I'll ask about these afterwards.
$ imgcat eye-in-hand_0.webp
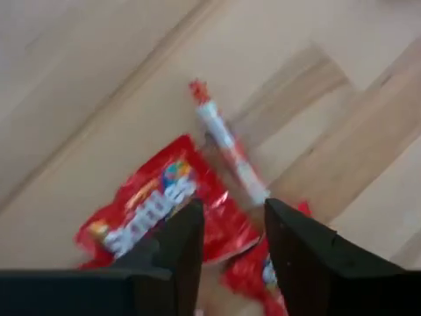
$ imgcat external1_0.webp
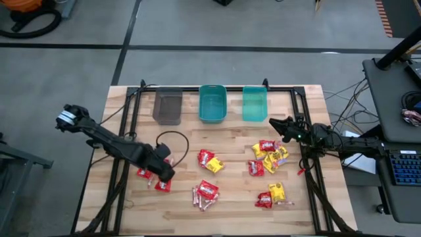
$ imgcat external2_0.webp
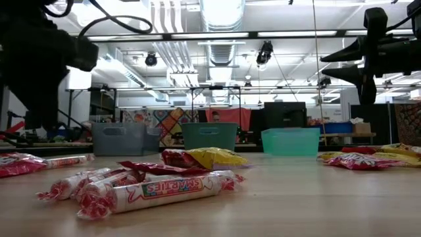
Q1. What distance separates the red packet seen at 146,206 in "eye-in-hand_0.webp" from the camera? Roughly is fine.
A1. About 151 millimetres.

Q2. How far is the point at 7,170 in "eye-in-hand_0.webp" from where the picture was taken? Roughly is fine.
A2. About 153 millimetres.

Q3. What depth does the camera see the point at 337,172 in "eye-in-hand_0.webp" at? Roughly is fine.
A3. About 167 millimetres.

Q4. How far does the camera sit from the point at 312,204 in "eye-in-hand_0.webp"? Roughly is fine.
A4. About 168 millimetres.

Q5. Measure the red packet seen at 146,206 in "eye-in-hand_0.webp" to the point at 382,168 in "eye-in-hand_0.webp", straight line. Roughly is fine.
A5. About 140 millimetres.

